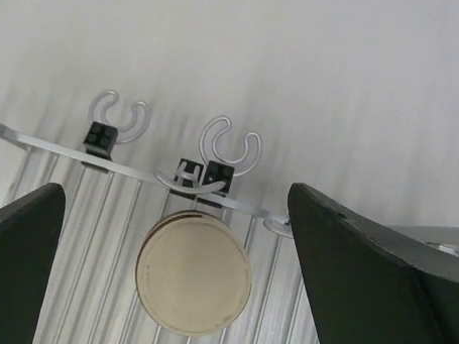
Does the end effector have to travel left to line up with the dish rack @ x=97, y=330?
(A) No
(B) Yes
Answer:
B
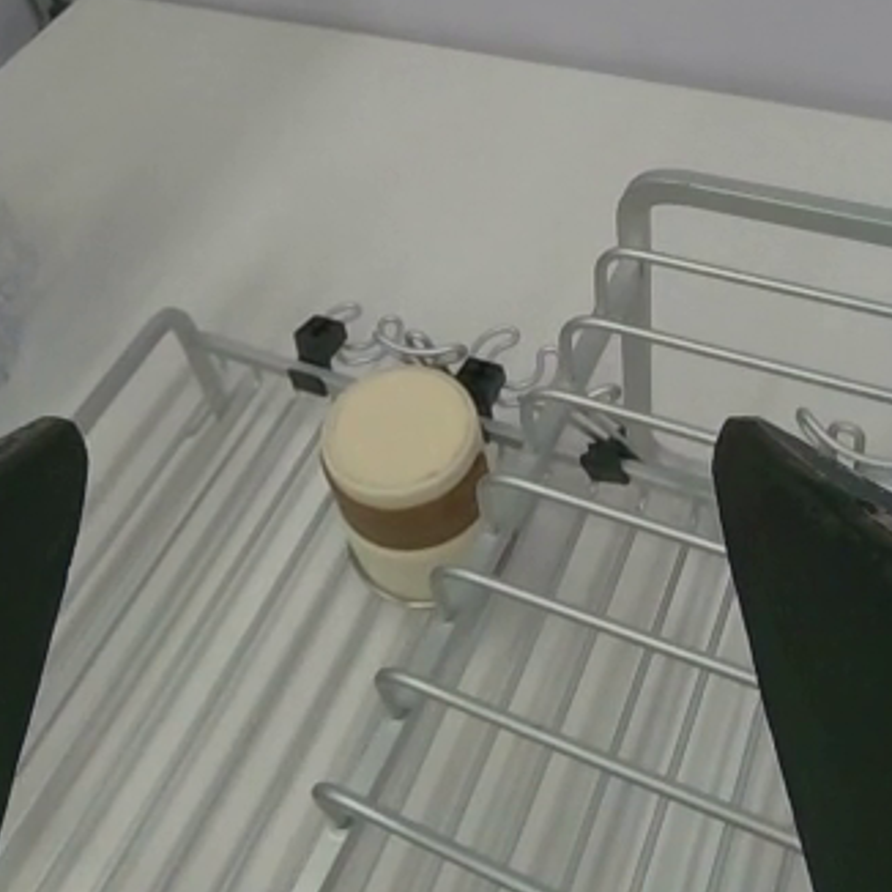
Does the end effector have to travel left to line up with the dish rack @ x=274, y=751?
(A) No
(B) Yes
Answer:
B
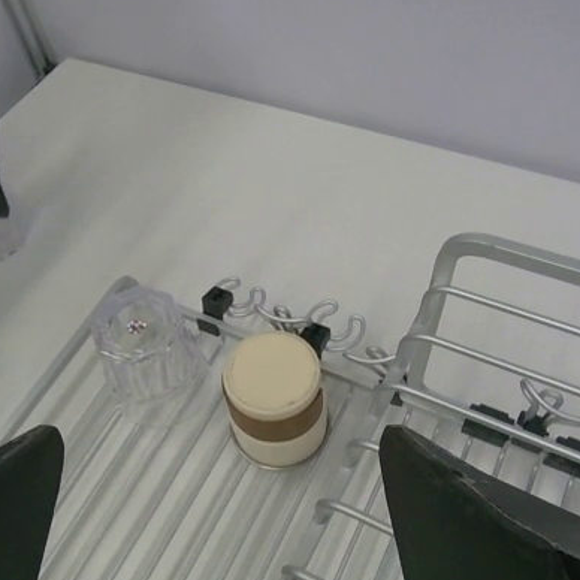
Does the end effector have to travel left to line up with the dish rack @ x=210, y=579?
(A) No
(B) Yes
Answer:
B
